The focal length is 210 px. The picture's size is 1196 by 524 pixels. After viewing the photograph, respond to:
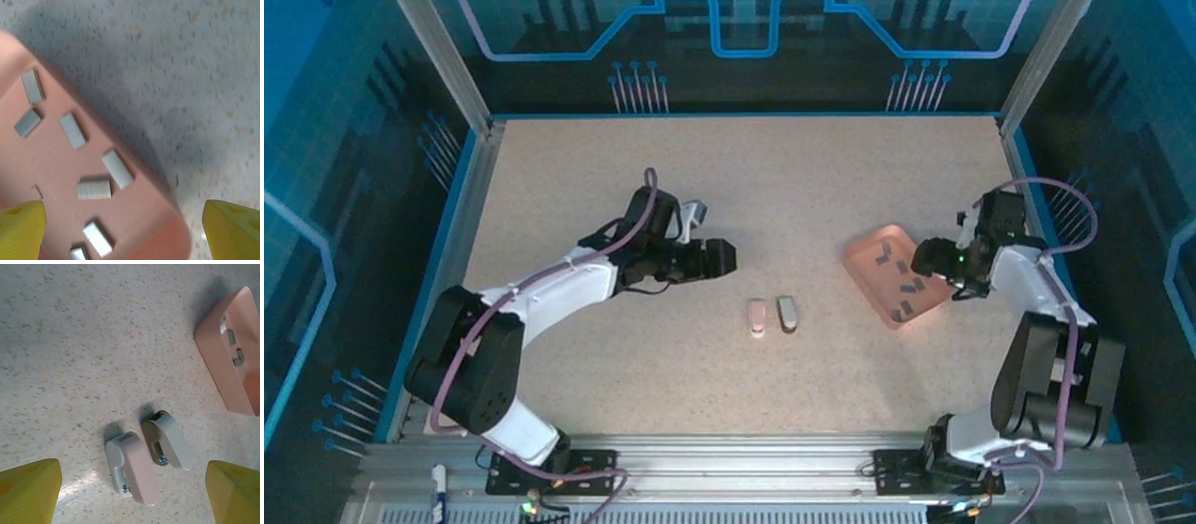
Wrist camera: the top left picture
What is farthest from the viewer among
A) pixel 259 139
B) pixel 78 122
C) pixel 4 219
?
pixel 78 122

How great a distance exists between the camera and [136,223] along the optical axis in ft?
0.52

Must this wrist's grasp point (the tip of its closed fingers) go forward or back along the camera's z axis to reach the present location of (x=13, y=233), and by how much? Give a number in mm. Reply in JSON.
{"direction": "back", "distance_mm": 27}

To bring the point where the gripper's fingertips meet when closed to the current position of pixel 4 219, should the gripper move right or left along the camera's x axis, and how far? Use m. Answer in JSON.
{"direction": "left", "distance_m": 0.040}

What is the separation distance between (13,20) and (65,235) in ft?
0.60

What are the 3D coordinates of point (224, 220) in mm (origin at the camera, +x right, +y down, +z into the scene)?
(34, 32, 76)

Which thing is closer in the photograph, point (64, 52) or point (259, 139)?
point (259, 139)

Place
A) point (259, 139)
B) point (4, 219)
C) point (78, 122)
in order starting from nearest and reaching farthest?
point (4, 219), point (259, 139), point (78, 122)

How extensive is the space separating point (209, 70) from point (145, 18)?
57 millimetres

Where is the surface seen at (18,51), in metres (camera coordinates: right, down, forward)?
(-0.078, -0.055, 0.144)

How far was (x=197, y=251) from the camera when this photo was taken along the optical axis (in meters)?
0.15

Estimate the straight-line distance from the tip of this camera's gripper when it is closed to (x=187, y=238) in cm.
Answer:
4.1

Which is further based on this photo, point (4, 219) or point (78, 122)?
point (78, 122)

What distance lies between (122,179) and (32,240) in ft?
0.27

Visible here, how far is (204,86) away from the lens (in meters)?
0.14

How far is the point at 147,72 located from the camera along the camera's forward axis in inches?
5.95

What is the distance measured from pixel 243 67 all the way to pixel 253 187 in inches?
3.07

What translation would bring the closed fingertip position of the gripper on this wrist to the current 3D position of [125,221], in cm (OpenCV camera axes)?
(-0.1, 3.4, 6.6)

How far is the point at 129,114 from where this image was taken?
155 millimetres

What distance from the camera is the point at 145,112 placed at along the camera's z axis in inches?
6.02

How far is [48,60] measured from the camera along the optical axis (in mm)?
163

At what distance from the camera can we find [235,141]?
0.14 meters

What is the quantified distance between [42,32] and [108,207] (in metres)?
0.15

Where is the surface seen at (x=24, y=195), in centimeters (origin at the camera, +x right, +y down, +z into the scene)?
(-9.1, 5.6, 17.7)

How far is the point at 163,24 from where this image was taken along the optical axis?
147 mm

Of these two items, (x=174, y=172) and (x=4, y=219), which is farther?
(x=174, y=172)

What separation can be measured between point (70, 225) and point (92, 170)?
1.99 inches
